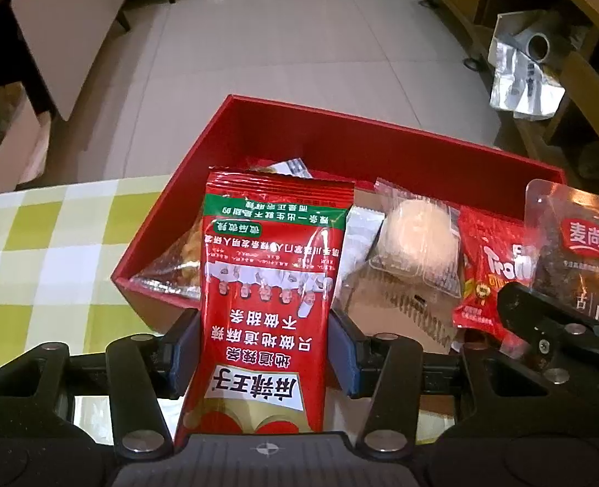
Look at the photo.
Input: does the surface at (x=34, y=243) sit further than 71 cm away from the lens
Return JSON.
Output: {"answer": false}
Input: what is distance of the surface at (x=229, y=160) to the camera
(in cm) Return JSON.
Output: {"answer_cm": 33.7}
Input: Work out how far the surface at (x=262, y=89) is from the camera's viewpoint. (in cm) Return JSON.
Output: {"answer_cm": 85.2}
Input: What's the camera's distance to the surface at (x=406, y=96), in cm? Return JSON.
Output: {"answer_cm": 84.4}
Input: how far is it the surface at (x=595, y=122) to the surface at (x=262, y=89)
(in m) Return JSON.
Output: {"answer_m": 0.664}
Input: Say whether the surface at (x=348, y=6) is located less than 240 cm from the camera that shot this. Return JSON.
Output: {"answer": true}
